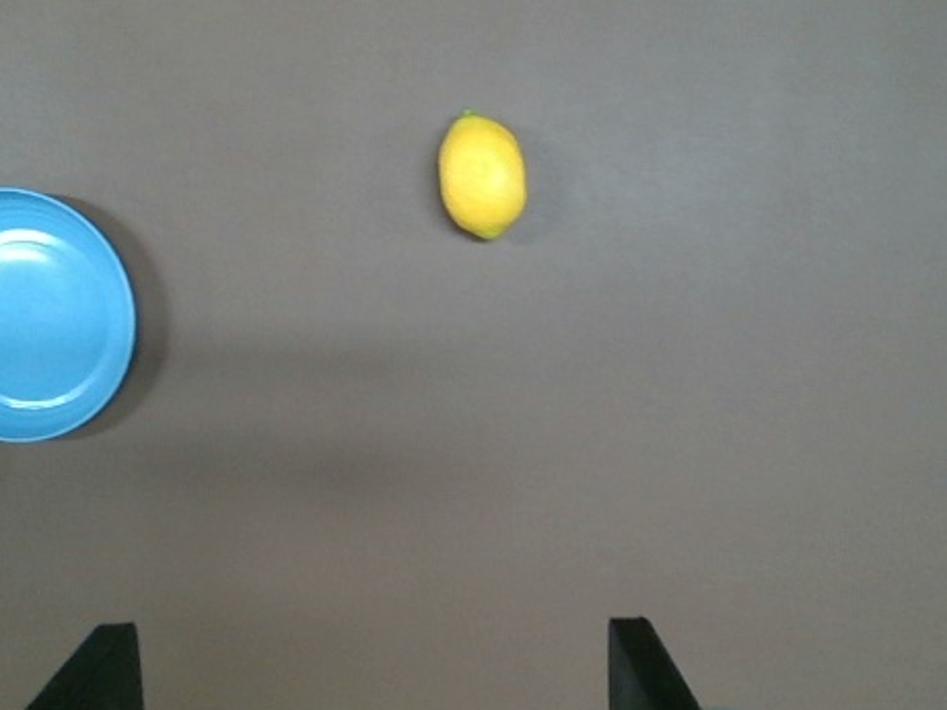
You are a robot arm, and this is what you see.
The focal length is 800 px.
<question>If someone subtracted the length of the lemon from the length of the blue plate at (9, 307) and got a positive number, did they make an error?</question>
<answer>No.</answer>
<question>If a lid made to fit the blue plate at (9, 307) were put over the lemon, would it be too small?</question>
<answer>No.</answer>
